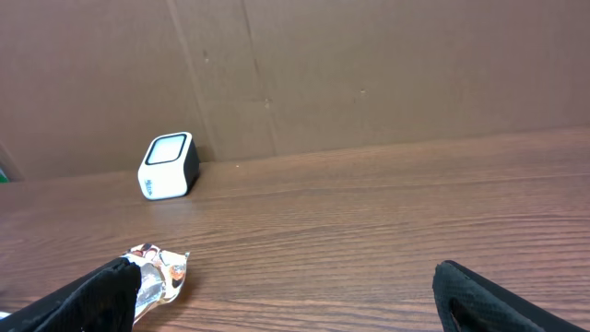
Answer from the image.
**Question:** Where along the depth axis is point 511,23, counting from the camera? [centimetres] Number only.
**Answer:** 47.3

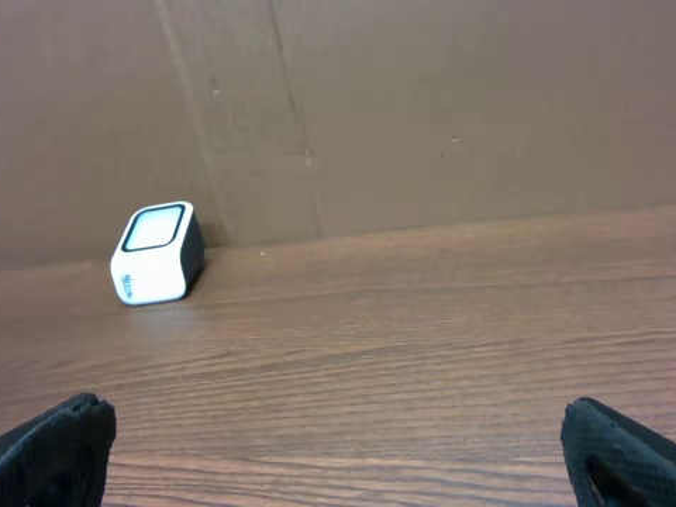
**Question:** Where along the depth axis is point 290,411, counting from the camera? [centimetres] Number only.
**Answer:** 35.5

